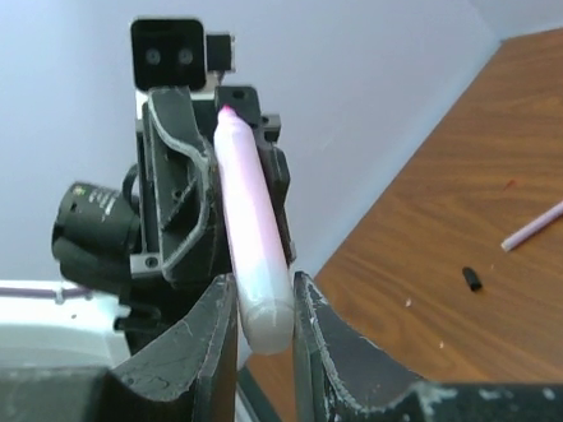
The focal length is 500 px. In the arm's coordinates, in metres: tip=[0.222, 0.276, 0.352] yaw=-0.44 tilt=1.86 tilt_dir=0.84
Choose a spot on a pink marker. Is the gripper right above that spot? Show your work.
Pink marker: at (255, 249)
Where the gripper would land: (265, 286)
Offset right in the picture ≈ 0.009 m
Offset up in the picture ≈ -0.005 m (measured in the arm's xy plane; from this camera angle, the point appears above the landing spot)
Picture right, in the arm's axes = (cos(yaw), sin(yaw)) = (cos(-0.44), sin(-0.44)) = (0.905, -0.426)
Picture up, in the arm's axes = (-sin(yaw), cos(yaw)) = (0.426, 0.905)
Move = offset right × picture right + offset up × picture up = 0.009 × (0.905, -0.426) + (-0.005) × (0.426, 0.905) = (0.006, -0.008) m
New position = tip + move = (0.222, 0.276) + (0.006, -0.008) = (0.228, 0.268) m
Length of the move = √(0.006² + (-0.008)²) = 0.010 m
Lined up (within 0.02 m)? 0.010 < 0.02, so yes
